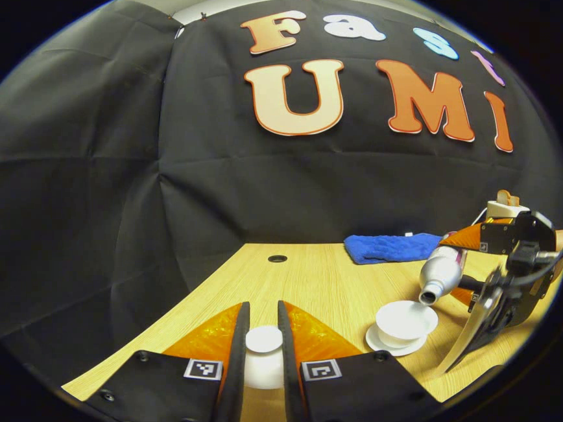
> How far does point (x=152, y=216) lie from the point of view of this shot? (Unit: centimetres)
55.0
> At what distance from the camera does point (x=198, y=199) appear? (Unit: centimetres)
65.2
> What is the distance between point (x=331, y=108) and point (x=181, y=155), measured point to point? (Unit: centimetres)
51.5
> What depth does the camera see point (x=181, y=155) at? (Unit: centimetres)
61.4
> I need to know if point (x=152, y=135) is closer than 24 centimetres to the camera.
no
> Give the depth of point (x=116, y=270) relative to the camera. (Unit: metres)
0.378
